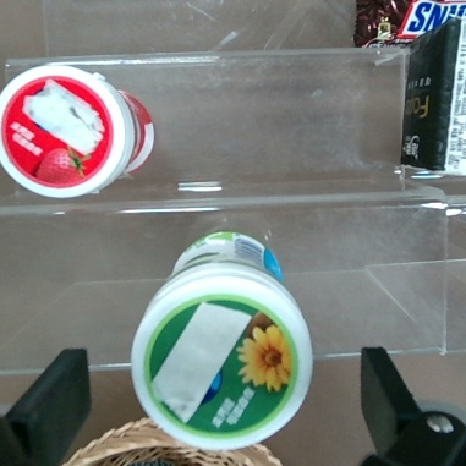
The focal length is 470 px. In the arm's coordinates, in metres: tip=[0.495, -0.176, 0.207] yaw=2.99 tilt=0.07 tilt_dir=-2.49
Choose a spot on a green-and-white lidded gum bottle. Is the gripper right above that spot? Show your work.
Green-and-white lidded gum bottle: pixel (220, 356)
Spot straight below the gripper: (226, 354)
Error right in the image: about -0.001 m
Error up in the image: about 0.006 m
Image right, in the arm's axes = (cos(yaw), sin(yaw)) = (cos(2.99), sin(2.99)) = (-0.989, 0.151)
Image up, in the arm's axes = (-sin(yaw), cos(yaw)) = (-0.151, -0.989)
Move = error right * image right + error up * image up = -0.001 * (-0.989, 0.151) + 0.006 * (-0.151, -0.989) = (0.000, -0.006) m
Target = tip + move = (0.495, -0.176) + (0.000, -0.006) = (0.495, -0.182) m
Distance to move = sqrt(0.000^2 + (-0.006)^2) = 0.006 m
Lined up (within 0.02 m)? 0.006 < 0.02, so yes
